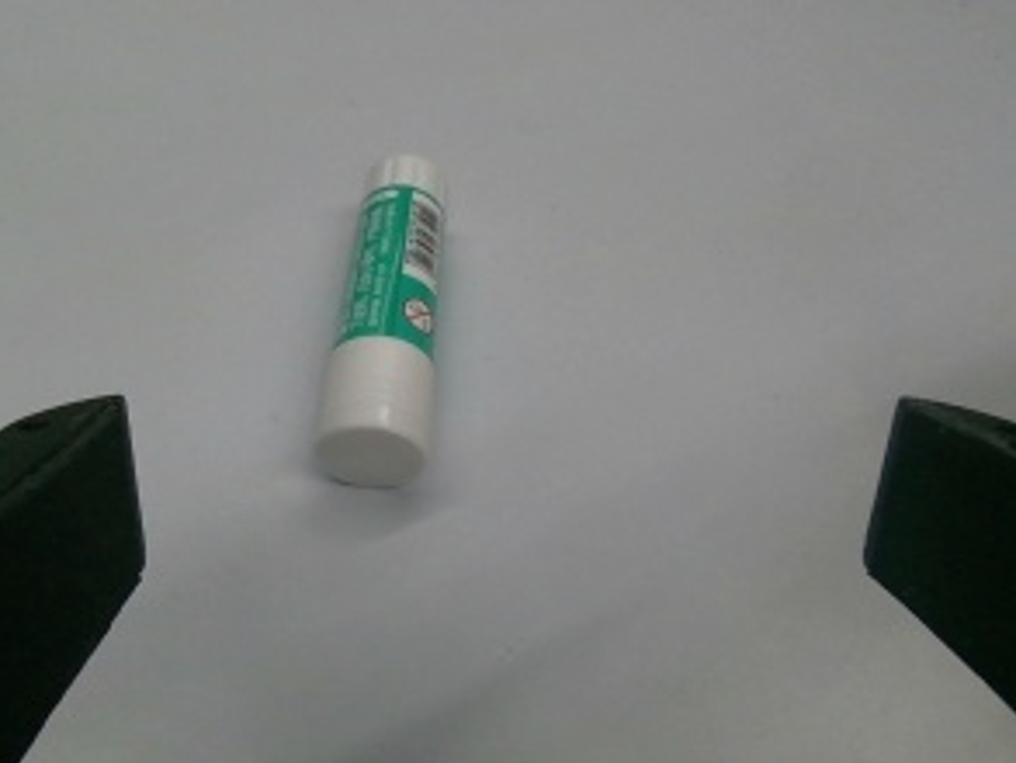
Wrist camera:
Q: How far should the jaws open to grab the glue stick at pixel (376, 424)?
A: approx. 2.2 cm
